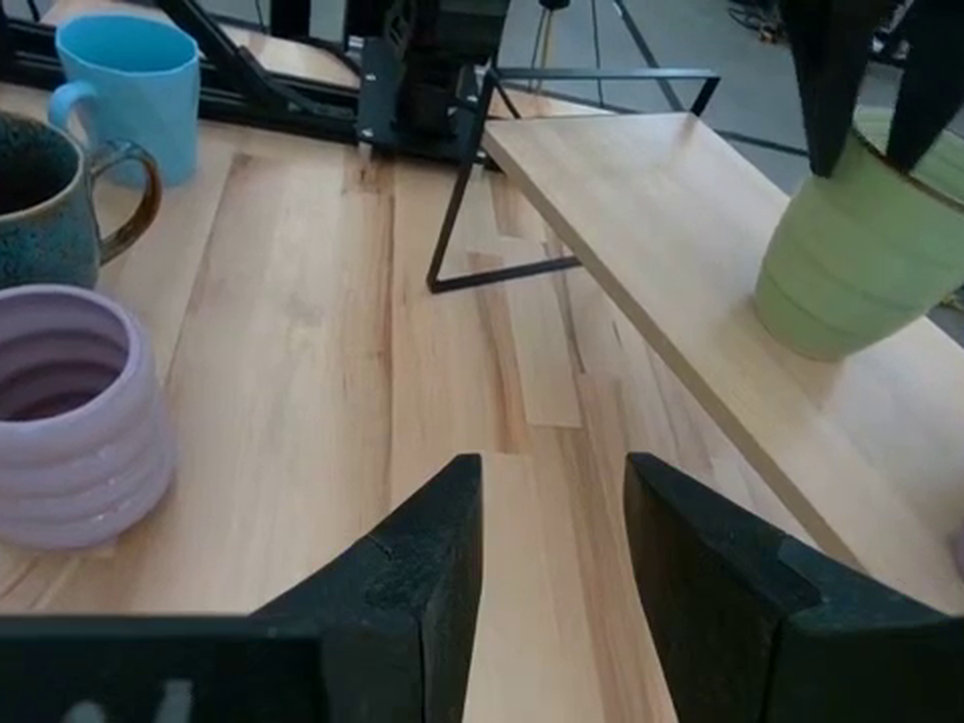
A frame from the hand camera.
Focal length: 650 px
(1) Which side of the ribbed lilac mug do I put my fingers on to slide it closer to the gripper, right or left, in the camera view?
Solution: left
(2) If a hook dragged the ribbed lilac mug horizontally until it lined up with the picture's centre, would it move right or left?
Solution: right
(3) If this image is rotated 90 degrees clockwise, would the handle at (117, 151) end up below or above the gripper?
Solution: above
